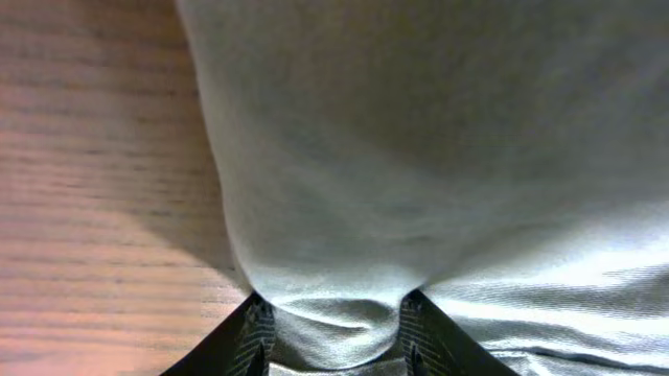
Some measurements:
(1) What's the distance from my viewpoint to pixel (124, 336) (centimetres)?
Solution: The depth is 10.1 centimetres.
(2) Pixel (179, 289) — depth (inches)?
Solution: Estimated at 3.5 inches.
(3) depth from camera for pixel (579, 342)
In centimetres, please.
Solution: I'd estimate 11.5 centimetres.
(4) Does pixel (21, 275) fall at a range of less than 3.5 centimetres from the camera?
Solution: Nope
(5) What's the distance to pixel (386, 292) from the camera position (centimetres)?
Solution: Around 10.2 centimetres.
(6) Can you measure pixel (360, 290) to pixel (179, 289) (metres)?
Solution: Close to 0.050 metres.
